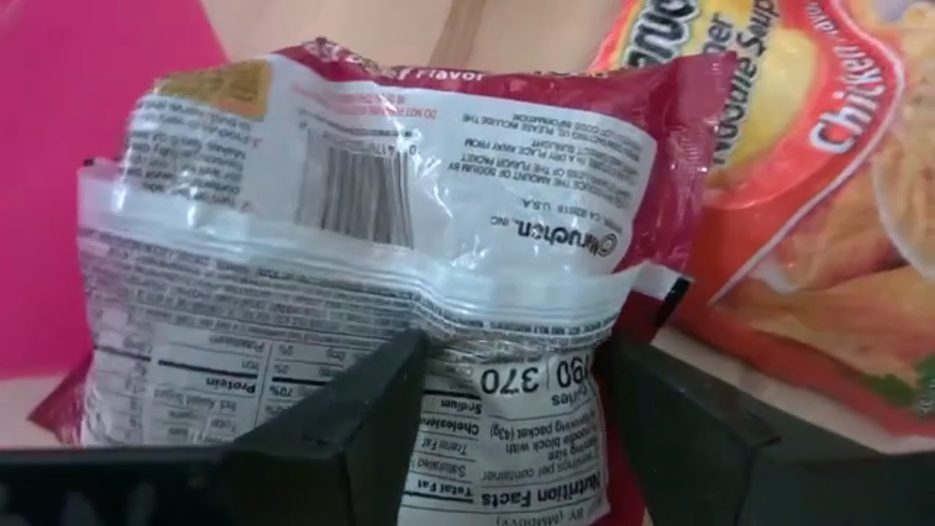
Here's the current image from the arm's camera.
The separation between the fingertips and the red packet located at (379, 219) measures 1.7 in.
